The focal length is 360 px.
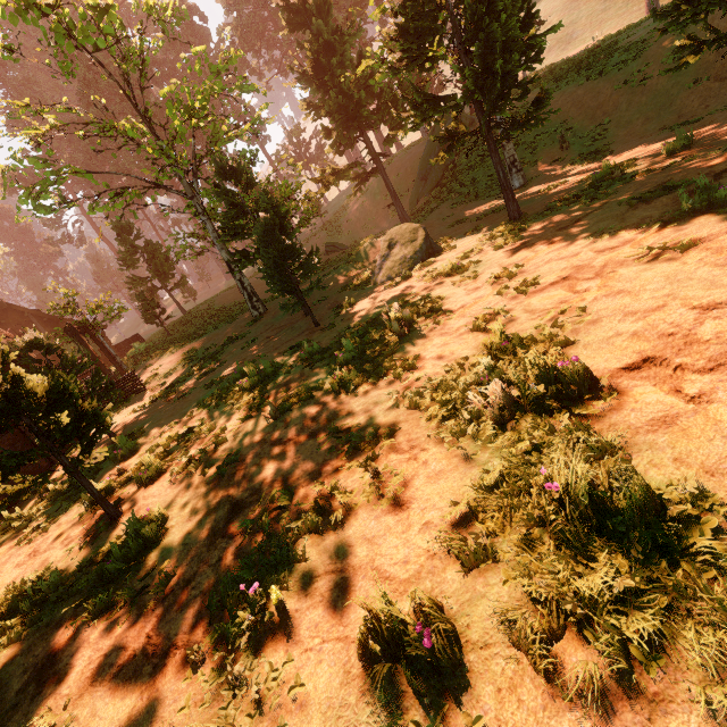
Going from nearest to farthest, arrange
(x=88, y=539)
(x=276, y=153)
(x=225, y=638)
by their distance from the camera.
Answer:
(x=225, y=638), (x=88, y=539), (x=276, y=153)

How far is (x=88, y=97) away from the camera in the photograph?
130 feet

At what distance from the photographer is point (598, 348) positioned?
4.24m

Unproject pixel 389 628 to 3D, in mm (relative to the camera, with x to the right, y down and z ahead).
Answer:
(173, 1791, 2455)

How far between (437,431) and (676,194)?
728cm

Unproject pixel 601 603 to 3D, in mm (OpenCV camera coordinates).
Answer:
(1380, 1393, 2107)

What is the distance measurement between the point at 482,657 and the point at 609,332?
12.5 ft

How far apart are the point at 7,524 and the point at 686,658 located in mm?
11538

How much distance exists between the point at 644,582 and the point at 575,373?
2031 millimetres

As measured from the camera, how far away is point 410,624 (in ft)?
8.37

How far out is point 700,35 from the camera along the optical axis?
1397 centimetres

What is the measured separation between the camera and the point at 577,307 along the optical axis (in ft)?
16.9

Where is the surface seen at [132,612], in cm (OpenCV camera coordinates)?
(-256, 276, 402)

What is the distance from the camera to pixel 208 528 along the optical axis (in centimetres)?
479

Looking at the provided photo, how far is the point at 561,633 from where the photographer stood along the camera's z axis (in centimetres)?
213

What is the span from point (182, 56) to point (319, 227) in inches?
1067

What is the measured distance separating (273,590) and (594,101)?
22.7 meters

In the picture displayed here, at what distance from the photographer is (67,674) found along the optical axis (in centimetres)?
366

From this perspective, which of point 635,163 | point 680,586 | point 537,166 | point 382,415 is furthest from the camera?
point 537,166

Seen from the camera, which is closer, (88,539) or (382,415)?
(382,415)

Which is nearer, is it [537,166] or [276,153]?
[537,166]

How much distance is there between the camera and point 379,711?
2.23 m

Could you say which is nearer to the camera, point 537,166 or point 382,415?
point 382,415
